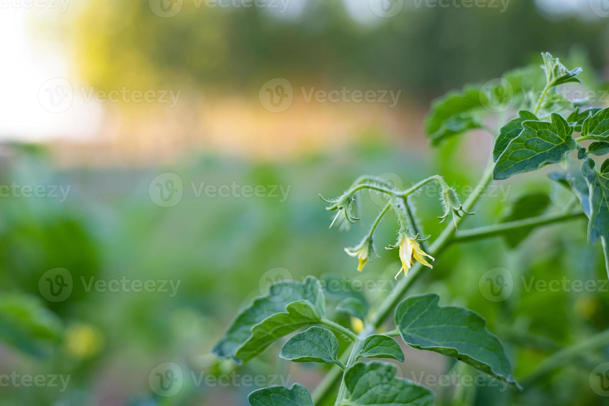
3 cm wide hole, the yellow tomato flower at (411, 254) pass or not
yes
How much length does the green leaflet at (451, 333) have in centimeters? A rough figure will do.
roughly 5 cm
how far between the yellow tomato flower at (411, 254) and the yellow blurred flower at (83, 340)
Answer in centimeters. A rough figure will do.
roughly 39 cm
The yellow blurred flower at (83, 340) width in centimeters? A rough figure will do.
roughly 3 cm
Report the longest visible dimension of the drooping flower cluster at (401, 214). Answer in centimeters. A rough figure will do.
roughly 5 cm
